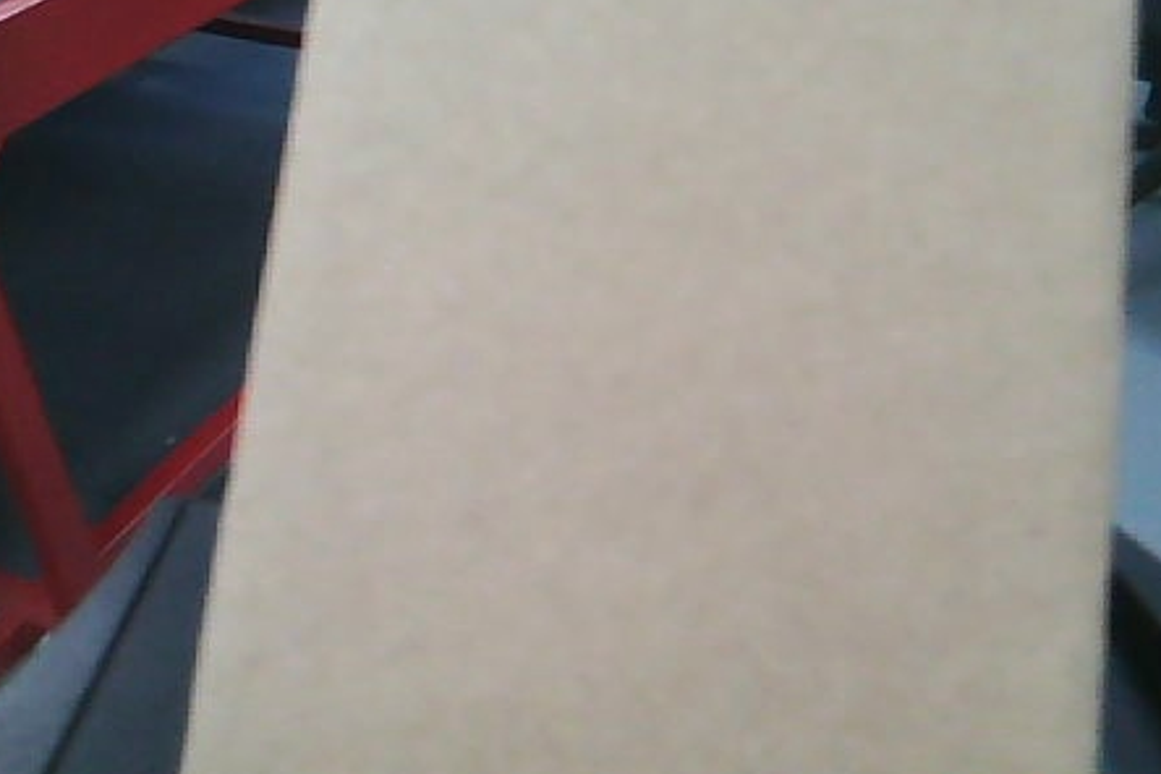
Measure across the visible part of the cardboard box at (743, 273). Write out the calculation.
True size ≈ 5.0 cm
Edges: (272, 245), (1123, 296)
Apparent size = √((1123 − 272)² + (296 − 245)²) = 853 px
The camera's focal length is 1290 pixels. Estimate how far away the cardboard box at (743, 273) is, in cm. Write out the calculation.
Distance from the camera = focal length × true size / apparent size = 1290 × 5.0 / 853 = 7.6 cm
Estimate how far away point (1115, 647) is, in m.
0.08
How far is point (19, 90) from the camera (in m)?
0.98
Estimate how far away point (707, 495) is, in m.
0.07
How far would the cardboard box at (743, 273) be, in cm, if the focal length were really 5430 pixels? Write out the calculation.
Distance from the camera = focal length × true size / apparent size = 5430 × 5.0 / 853 = 31.8 cm
